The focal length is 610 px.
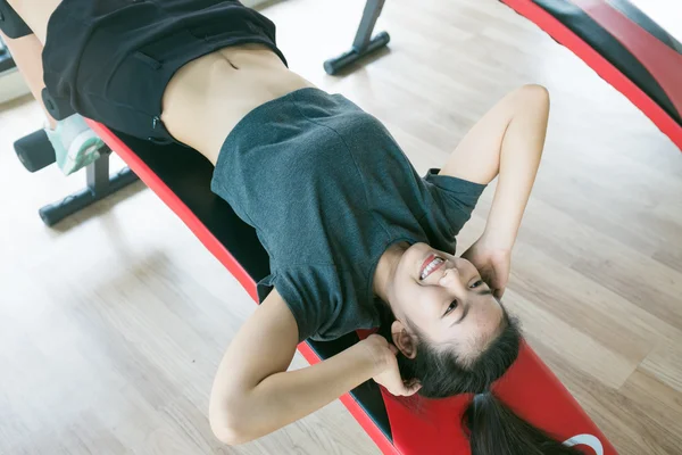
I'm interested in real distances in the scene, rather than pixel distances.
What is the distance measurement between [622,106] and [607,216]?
1.95 ft

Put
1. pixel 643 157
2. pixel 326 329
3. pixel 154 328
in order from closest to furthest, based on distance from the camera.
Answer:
pixel 326 329, pixel 154 328, pixel 643 157

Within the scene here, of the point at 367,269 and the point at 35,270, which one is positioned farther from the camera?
the point at 35,270

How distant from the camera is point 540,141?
117 cm

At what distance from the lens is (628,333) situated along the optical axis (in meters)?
1.59

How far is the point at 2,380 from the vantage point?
145 centimetres

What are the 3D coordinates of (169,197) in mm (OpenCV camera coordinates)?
(-362, -64, 1291)

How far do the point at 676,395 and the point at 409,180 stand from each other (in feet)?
2.96

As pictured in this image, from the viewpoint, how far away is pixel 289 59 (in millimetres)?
2357

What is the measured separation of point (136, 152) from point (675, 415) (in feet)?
4.57

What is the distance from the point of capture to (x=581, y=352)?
1.56 m

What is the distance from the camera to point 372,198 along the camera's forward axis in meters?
1.11

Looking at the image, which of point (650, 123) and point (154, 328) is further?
point (650, 123)

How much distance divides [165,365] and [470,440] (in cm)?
79

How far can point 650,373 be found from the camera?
1.51 m

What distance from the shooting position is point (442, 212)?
1202 mm

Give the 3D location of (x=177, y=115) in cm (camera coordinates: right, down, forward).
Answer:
(-34, -23, 126)

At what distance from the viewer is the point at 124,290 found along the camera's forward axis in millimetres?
1641

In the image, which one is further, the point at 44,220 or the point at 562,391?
the point at 44,220

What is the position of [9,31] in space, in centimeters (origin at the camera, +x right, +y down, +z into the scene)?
(-75, -45, 138)

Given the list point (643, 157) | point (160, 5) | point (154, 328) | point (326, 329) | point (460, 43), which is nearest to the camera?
point (326, 329)

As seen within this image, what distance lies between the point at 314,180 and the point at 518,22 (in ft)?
6.27

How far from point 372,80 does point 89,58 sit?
4.09 ft
